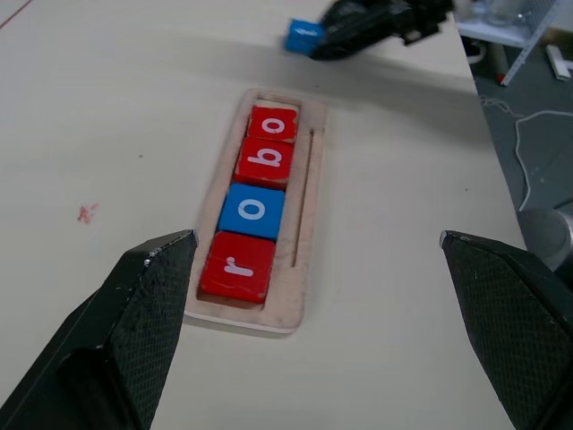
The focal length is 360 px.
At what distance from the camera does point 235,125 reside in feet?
0.752

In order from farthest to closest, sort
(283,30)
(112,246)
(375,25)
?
(283,30) > (375,25) > (112,246)

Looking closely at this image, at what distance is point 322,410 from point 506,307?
0.344ft

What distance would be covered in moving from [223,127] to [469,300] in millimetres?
186

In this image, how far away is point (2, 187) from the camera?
18.2cm

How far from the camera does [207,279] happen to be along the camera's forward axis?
0.165 metres

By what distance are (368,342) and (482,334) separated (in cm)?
9.3

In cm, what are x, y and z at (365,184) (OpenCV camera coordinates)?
(5.0, -2.0, 22.4)

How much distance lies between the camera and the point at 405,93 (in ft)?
0.922

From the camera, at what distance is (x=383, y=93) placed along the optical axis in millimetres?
277

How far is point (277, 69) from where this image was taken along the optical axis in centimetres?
27.1

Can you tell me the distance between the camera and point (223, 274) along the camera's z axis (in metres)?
0.167

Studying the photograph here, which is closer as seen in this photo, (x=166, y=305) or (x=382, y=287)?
(x=166, y=305)

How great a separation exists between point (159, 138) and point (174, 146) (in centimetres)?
1.1

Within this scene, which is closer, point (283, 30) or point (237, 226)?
point (237, 226)

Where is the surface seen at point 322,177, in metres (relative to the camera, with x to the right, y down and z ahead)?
(0.022, -0.024, 0.221)

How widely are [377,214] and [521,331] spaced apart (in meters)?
0.146

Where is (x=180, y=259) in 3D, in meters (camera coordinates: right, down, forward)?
(-0.027, 0.011, 0.088)

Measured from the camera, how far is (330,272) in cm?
18.6

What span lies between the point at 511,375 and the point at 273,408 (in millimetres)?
104

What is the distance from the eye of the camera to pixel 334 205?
21.1cm

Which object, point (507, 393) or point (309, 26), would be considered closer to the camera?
point (507, 393)

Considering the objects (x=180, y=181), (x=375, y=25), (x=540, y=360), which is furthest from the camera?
(x=375, y=25)
